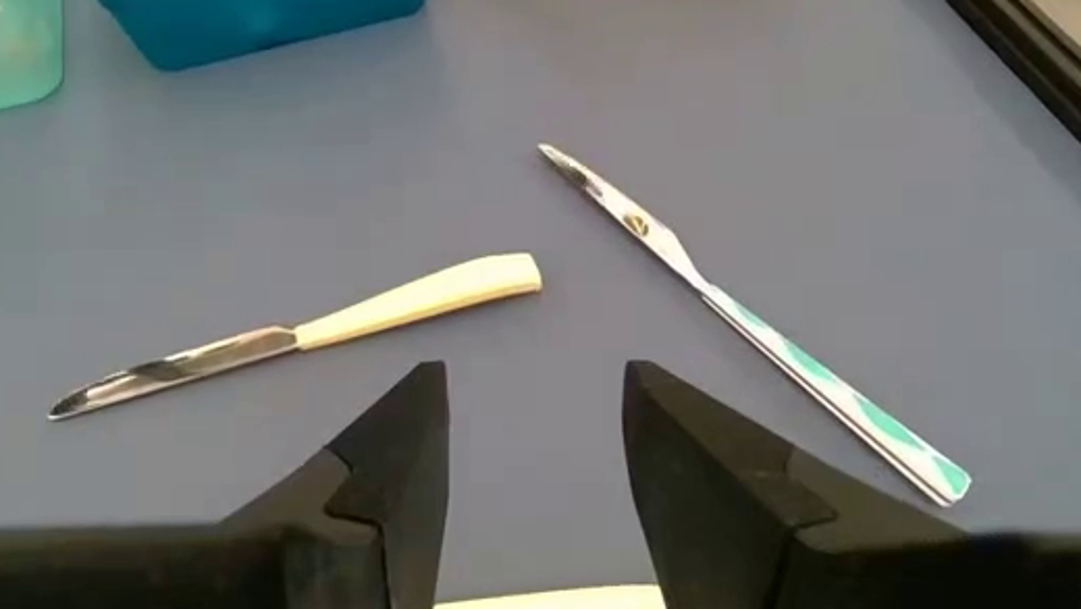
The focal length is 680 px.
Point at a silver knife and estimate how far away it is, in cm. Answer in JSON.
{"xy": [924, 466], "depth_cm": 25.5}
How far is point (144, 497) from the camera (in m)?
0.265
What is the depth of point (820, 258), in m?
0.310
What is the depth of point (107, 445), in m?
0.277
